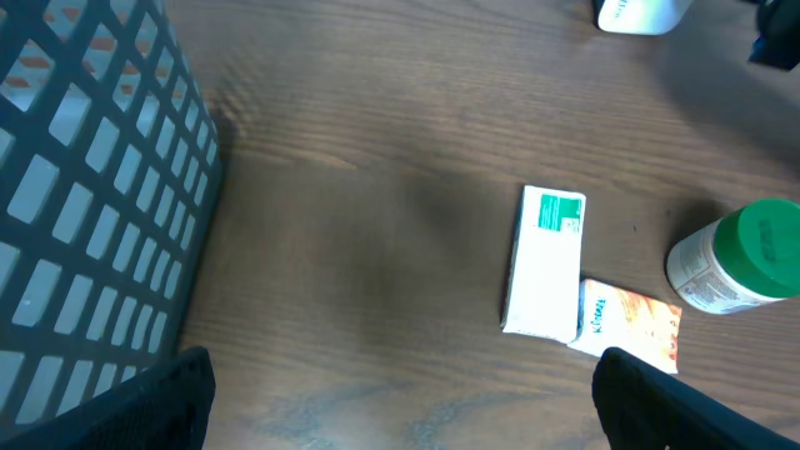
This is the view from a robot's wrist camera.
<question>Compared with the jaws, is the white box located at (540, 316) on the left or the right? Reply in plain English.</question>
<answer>Measured against the claw, the white box located at (540, 316) lies right.</answer>
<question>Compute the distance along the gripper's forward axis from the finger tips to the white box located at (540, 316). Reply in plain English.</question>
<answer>The approach depth from the fingertips to the white box located at (540, 316) is about 0.169 m.</answer>
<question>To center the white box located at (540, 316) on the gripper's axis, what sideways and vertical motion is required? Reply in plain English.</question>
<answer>In the tool frame, pointing the fingers straight at the white box located at (540, 316) calls for a shift of 0.102 m to the right and 0.120 m down.</answer>
